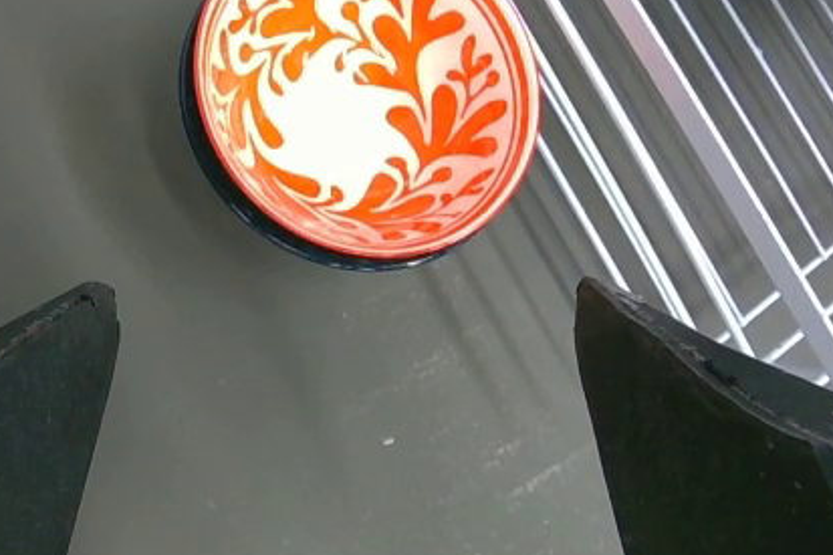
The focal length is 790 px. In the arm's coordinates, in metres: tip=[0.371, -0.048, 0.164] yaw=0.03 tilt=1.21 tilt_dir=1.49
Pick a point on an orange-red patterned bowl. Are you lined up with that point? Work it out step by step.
Orange-red patterned bowl: pixel (370, 95)
Going straight down, the gripper lands at: (239, 378)
Offset right in the picture ~ 0.041 m
Offset up in the picture ~ 0.102 m
Picture right, in the arm's axes = (cos(yaw), sin(yaw)) = (cos(0.03), sin(0.03)) = (1.000, 0.030)
Picture up, in the arm's axes = (-sin(yaw), cos(yaw)) = (-0.030, 1.000)
Move = offset right * picture right + offset up * picture up = 0.041 * (1.000, 0.030) + 0.102 * (-0.030, 1.000) = (0.038, 0.103) m
Target = tip + move = (0.371, -0.048) + (0.038, 0.103) = (0.409, 0.055) m
Length of the move = sqrt(0.038**2 + 0.103**2) = 0.110 m
Lined up (within 0.02 m)? 0.110 >= 0.02, so no
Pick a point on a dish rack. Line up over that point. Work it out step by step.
Dish rack: pixel (755, 152)
Going straight down, the gripper lands at: (239, 378)
Offset right in the picture ~ 0.244 m
Offset up in the picture ~ 0.113 m
Picture right, in the arm's axes = (cos(yaw), sin(yaw)) = (cos(0.03), sin(0.03)) = (1.000, 0.030)
Picture up, in the arm's axes = (-sin(yaw), cos(yaw)) = (-0.030, 1.000)
Move = offset right * picture right + offset up * picture up = 0.244 * (1.000, 0.030) + 0.113 * (-0.030, 1.000) = (0.241, 0.120) m
Target = tip + move = (0.371, -0.048) + (0.241, 0.120) = (0.612, 0.072) m
Length of the move = sqrt(0.241**2 + 0.120**2) = 0.269 m
Lined up before the move (within 0.02 m)? 0.269 >= 0.02, so no
